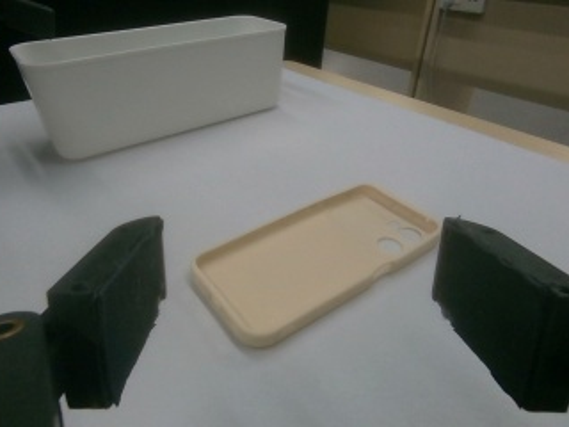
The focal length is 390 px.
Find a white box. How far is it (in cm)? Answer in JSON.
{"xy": [130, 86], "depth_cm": 36.3}
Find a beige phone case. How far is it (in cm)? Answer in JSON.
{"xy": [280, 276], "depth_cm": 25.3}
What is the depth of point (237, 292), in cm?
24.2
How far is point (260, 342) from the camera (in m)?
0.208
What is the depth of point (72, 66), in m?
0.328
